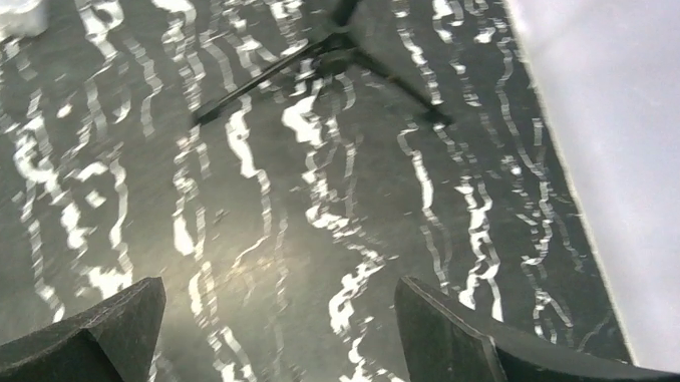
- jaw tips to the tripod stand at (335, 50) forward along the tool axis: 22.5 centimeters
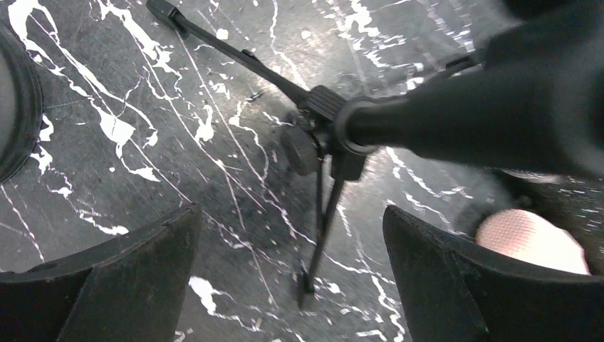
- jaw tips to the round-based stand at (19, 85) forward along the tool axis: 4.8 centimeters
